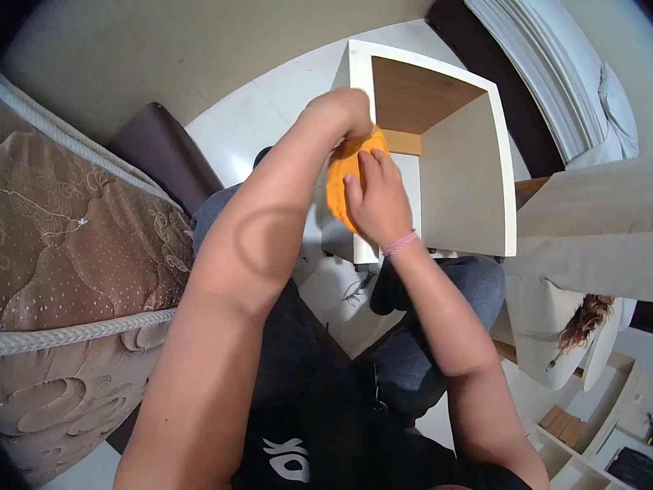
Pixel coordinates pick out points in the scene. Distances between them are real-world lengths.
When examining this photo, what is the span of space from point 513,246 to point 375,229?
38.6 centimetres

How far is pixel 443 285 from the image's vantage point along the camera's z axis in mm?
321

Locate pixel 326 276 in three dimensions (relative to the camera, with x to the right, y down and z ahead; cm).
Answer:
(0.1, 10.2, 82.3)

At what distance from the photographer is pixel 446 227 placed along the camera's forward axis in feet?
2.323

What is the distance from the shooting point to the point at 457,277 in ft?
1.289

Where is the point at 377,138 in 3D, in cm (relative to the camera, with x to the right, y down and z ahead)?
(8.7, -18.6, 40.6)

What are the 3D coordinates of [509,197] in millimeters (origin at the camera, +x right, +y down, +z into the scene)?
(413, -111, 454)

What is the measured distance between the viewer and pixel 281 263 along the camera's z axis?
239 millimetres

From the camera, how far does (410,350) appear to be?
0.406 meters

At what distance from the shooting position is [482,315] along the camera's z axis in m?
0.361

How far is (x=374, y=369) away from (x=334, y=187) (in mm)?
338

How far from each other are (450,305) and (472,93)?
1.787 ft

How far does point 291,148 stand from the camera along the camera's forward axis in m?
0.235

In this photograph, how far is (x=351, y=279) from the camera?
0.819 m

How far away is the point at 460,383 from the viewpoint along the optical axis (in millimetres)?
268

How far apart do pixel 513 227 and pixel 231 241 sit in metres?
0.577
